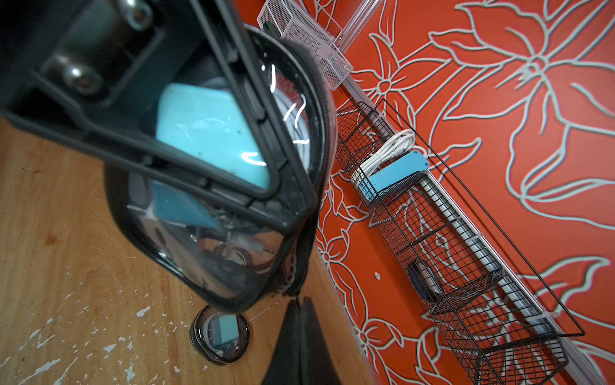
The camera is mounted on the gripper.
Measured in 3D, the distance from pixel (x=298, y=345) to the teal cube plug at (x=212, y=133) is 7.0 centimetres.
From the camera's viewpoint, the closer of the teal cube plug at (x=212, y=133) and pixel (x=416, y=32) is the teal cube plug at (x=212, y=133).
Between pixel (x=335, y=341) and pixel (x=247, y=102), the one closer to the camera is pixel (x=247, y=102).
From where the picture was taken, pixel (x=504, y=325) is about 43.0 centimetres away.
Of pixel (x=521, y=113) and pixel (x=298, y=345), the one sitting further away is pixel (x=521, y=113).
